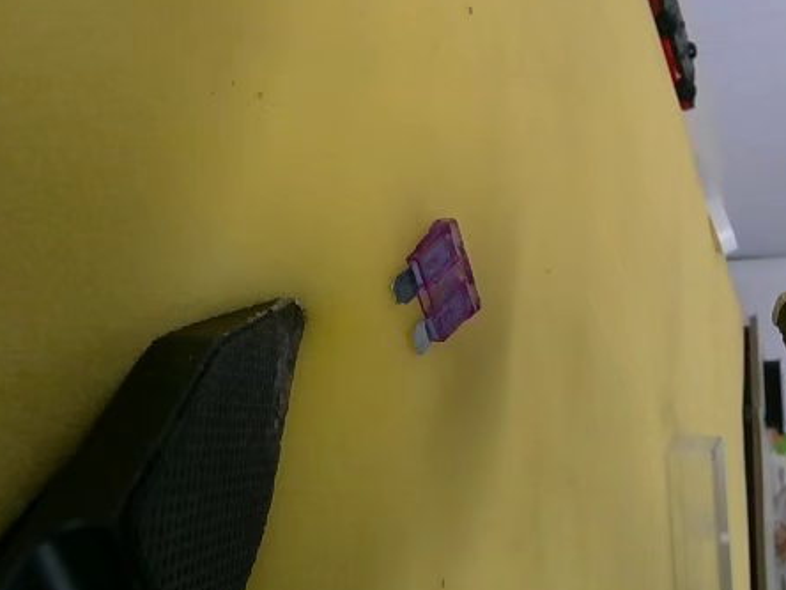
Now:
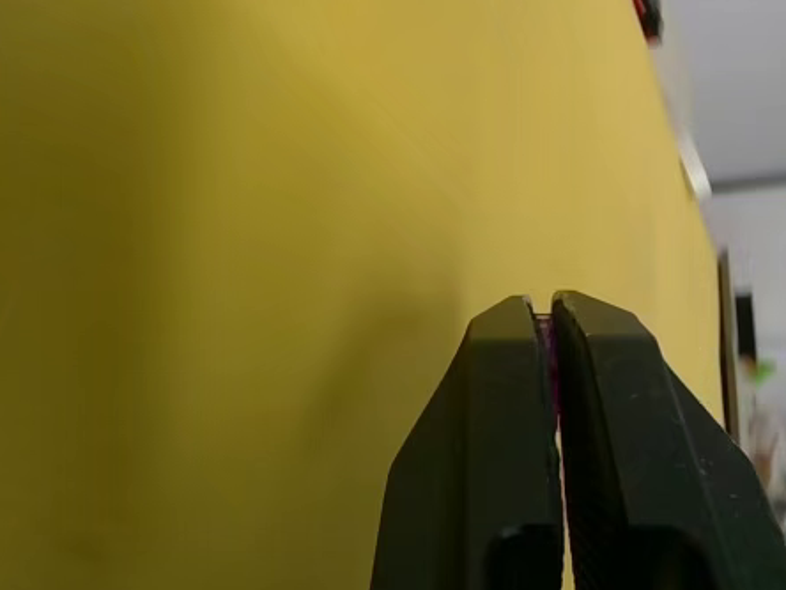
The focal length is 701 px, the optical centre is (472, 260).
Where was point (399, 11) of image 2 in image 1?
[484, 65]
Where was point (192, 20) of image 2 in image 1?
[360, 62]
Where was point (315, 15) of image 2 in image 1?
[431, 64]
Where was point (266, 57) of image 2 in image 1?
[401, 91]
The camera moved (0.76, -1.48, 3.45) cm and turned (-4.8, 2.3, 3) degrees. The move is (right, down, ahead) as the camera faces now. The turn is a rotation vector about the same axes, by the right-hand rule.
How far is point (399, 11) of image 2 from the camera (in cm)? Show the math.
Same point in image 1: (484, 65)
Lens distortion: small
With the camera's turn undone = (484, 65) rotated by (4.8, -2.3, -3) degrees = (444, 0)
Disparity in x = 444 - 399 = 45 px
Pixels from centre = 444 - 472 = -28 px
Depth = (focal length * move right - pixels from centre * move ahead) / disparity = (701 * 0.76 - (-28) * 3.45) / 45 = (532.76 - (-96.6)) / 45 = 629.36 / 45 = 14.0 cm
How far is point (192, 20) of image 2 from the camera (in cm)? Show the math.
Same point in image 1: (360, 62)
Lens distortion: small
With the camera's turn undone = (360, 62) rotated by (4.8, -2.3, -3) degrees = (315, 2)
Disparity in x = 315 - 192 = 123 px
Pixels from centre = 315 - 472 = -157 px
Depth = (focal length * move right - pixels from centre * move ahead) / disparity = (701 * 0.76 - (-157) * 3.45) / 123 = (532.76 - (-541.65)) / 123 = 1074.41 / 123 = 8.7 cm
